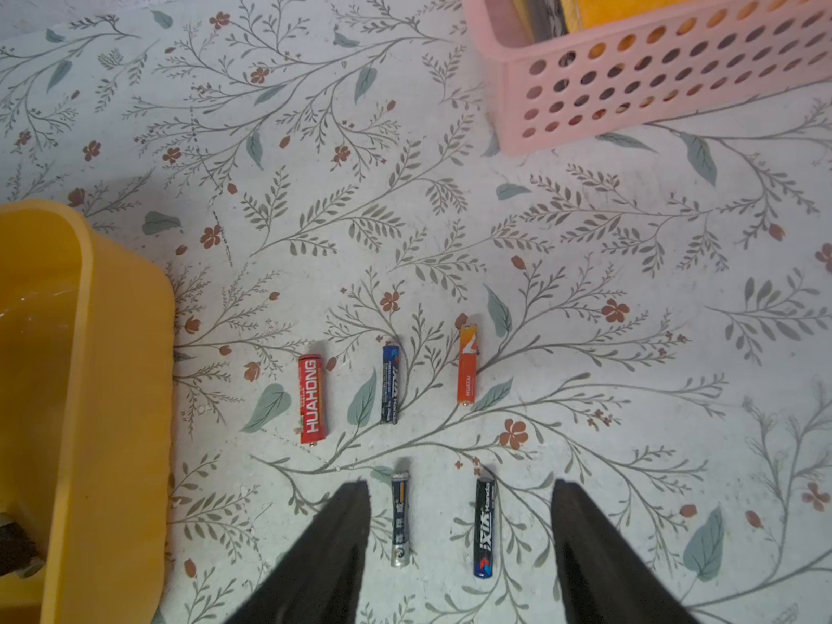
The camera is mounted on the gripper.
Q1. Right or left: which way to slide the gripper toward the red battery located at (312, 388)? Return JSON.
A1. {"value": "left"}

Q2. Sideways distance, fingertips to the shallow yellow-orange plastic storage box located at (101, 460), in cm? Return JSON. Use signs: + is right.
A2. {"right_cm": -17.2}

Q3. Is the fingertip distance to the dark battery located at (392, 349) shorter than 30 centimeters? Return JSON.
A3. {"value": true}

